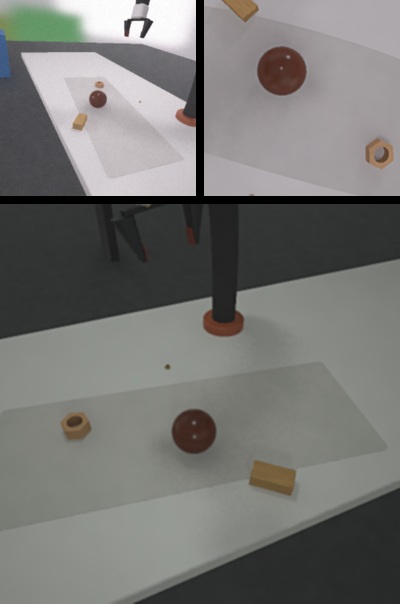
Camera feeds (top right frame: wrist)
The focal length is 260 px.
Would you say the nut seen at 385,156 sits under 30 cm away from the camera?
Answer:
No.
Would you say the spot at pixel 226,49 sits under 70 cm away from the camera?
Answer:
Yes.
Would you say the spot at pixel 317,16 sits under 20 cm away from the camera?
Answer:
No.
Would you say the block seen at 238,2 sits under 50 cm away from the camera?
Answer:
Yes.
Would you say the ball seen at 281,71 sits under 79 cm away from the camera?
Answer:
Yes.
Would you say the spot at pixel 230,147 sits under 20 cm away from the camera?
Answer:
No.
